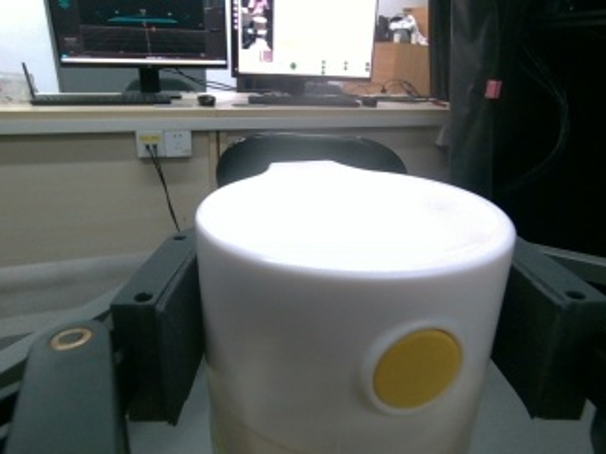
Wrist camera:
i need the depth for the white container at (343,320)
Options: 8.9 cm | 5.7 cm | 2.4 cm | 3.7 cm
5.7 cm
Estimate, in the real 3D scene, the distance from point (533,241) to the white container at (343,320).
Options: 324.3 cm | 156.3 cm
156.3 cm
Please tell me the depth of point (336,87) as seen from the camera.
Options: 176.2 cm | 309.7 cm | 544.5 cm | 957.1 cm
176.2 cm
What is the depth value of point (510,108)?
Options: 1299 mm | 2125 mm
1299 mm
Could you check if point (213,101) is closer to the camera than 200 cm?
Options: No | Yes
Yes
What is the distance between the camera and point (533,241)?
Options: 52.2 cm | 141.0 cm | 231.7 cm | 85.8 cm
141.0 cm
